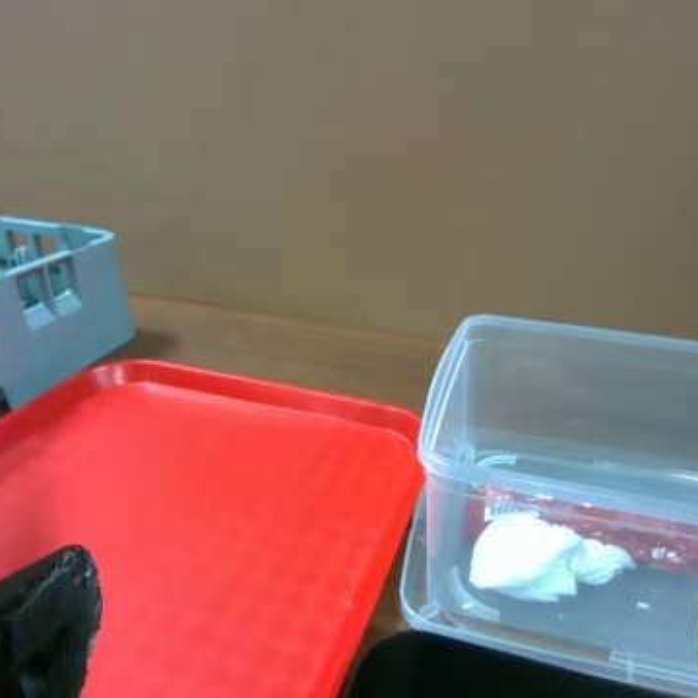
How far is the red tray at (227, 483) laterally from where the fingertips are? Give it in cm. Best guess: 11.4cm left.
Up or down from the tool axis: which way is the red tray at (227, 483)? Move down.
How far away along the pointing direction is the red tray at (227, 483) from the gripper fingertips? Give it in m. That'd be 0.260m.
